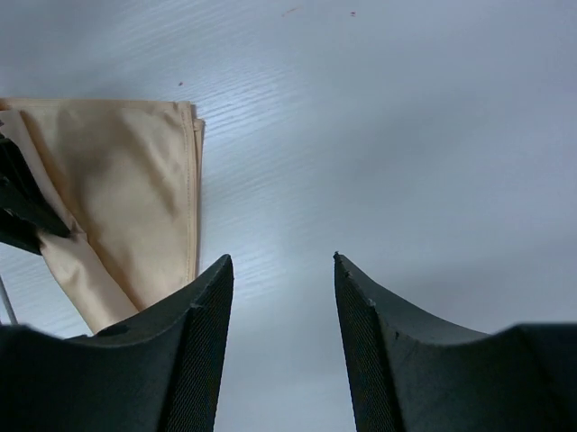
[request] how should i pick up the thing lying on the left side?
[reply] gently pinch it by an edge or corner
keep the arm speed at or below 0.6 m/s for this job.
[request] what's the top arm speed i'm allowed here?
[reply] the arm can go up to 0.6 m/s.
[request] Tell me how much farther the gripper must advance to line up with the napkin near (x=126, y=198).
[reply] 11.1 centimeters
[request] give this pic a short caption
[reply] tan cloth on a pale gray surface
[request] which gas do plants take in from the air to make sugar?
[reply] carbon dioxide
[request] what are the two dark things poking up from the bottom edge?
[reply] they're the black fingers of a gripper.
